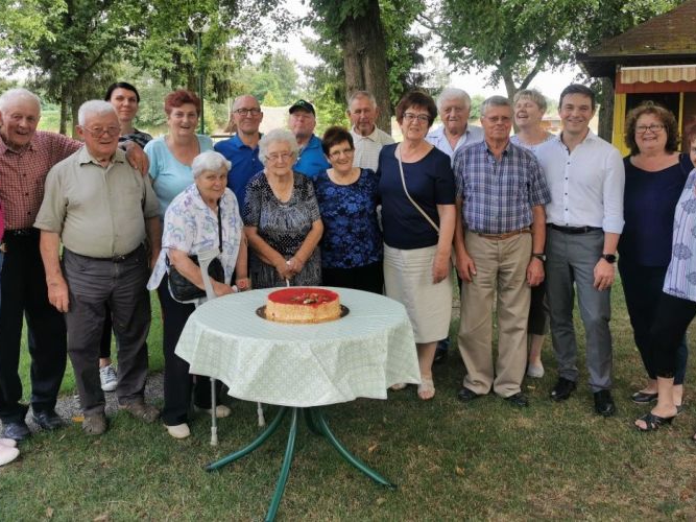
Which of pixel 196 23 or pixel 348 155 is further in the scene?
pixel 196 23

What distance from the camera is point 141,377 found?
4.15 m

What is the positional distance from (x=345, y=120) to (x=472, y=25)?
20.9 metres

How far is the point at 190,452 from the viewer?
3.60 meters

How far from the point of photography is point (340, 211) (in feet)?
13.3

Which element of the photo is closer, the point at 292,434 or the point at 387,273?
the point at 292,434

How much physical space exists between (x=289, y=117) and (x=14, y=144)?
1877mm

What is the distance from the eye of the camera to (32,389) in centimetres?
391

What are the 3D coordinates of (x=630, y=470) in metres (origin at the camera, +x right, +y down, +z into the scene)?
(1.51, 1.12, 3.41)

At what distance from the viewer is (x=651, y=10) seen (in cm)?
1879

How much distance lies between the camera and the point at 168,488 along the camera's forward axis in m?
3.22

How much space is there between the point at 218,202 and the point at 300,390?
4.55ft

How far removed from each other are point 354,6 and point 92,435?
5886mm

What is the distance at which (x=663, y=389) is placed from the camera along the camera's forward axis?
3917 millimetres

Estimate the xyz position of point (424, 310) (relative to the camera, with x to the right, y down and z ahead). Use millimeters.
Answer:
(502, 327, 4224)

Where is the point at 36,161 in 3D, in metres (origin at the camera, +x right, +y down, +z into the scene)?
(-1.75, -0.56, 3.62)

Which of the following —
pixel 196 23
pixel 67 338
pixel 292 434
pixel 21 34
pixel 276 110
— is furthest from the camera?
pixel 276 110

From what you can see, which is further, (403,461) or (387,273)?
(387,273)

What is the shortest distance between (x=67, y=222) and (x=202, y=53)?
53.2 feet

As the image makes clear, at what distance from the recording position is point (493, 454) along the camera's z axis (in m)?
3.58

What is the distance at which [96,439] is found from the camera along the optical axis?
12.4ft

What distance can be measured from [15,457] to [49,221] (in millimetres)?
1296

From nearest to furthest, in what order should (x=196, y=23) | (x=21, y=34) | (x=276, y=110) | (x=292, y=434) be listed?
1. (x=292, y=434)
2. (x=196, y=23)
3. (x=21, y=34)
4. (x=276, y=110)
